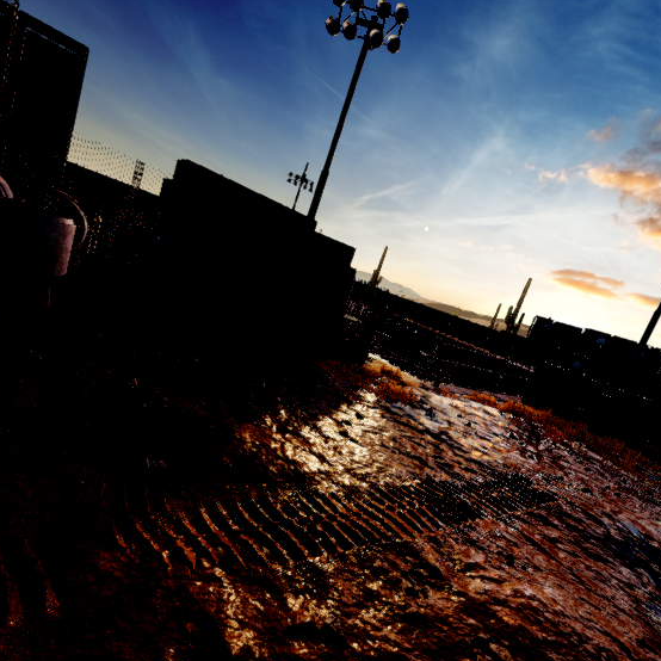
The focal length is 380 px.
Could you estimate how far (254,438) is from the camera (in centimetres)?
410

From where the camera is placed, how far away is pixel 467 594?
2.76 metres

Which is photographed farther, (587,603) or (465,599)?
(587,603)

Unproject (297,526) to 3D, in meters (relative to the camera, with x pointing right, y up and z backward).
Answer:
(-0.26, -1.56, -2.96)

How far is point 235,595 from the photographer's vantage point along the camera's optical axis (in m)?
2.24

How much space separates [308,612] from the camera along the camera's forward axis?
7.47 ft

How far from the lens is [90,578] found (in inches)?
83.7

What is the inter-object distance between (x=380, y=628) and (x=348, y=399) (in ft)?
15.8

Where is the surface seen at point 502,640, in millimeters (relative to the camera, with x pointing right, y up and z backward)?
(1126, -2020, -2346)

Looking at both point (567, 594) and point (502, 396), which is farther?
point (502, 396)

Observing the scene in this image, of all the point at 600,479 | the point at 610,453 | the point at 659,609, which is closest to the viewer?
the point at 659,609

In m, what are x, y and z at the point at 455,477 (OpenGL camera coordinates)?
(1.78, -2.10, -5.26)

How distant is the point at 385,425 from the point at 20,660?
525 centimetres

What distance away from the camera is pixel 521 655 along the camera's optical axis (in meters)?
2.26

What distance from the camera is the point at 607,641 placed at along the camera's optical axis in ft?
8.51

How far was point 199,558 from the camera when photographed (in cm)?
246

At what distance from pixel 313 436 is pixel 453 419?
451cm

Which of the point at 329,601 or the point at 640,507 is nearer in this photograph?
the point at 329,601

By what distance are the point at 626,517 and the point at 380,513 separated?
188 inches

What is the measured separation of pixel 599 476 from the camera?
7881mm

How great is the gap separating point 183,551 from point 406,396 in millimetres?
6227

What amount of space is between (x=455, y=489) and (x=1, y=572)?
4.22 m

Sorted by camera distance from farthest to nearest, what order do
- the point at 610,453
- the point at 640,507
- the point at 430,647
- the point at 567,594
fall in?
1. the point at 610,453
2. the point at 640,507
3. the point at 567,594
4. the point at 430,647
